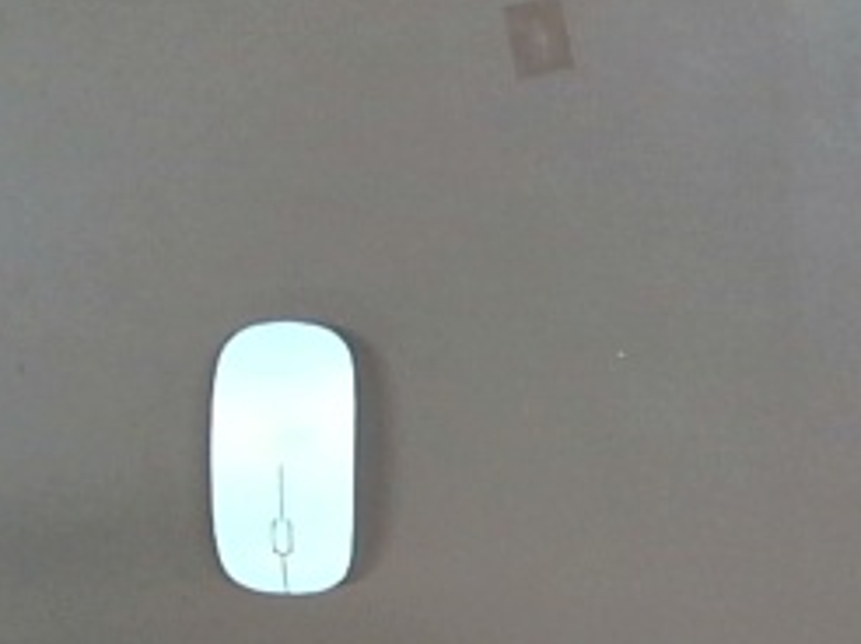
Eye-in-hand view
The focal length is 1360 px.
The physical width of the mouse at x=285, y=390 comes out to 5.9 cm.
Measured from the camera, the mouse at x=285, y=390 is 55.4 cm away.
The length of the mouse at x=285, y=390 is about 11.4 cm.
